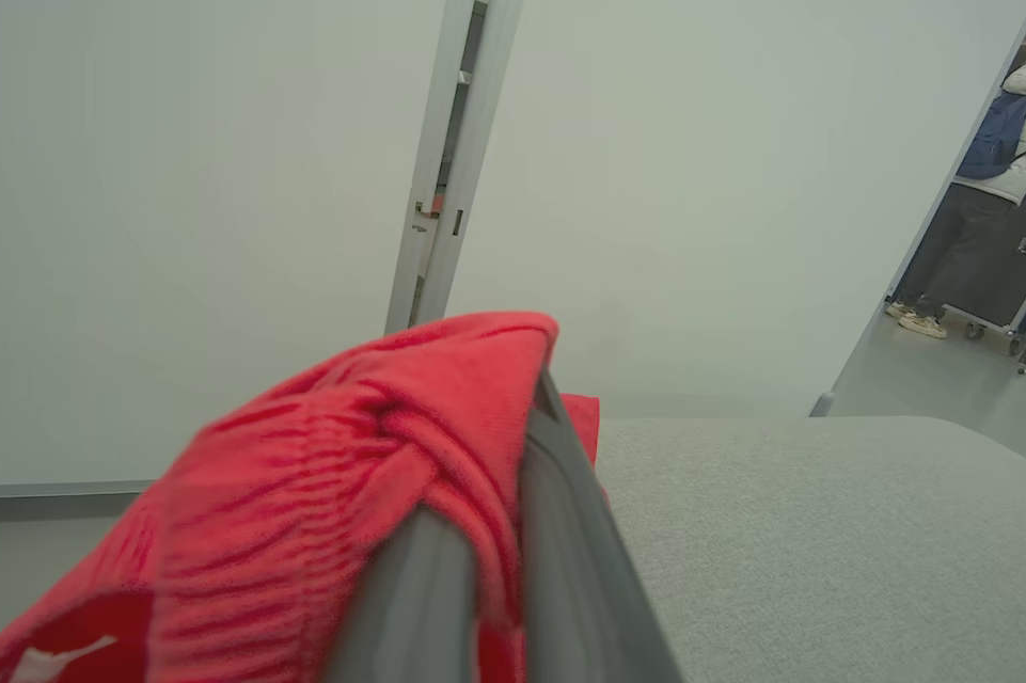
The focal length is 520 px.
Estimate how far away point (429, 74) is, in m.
0.608
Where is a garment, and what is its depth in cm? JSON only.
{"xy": [972, 211], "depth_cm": 281.5}
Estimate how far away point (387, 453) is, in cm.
7.2
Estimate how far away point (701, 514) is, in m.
0.430
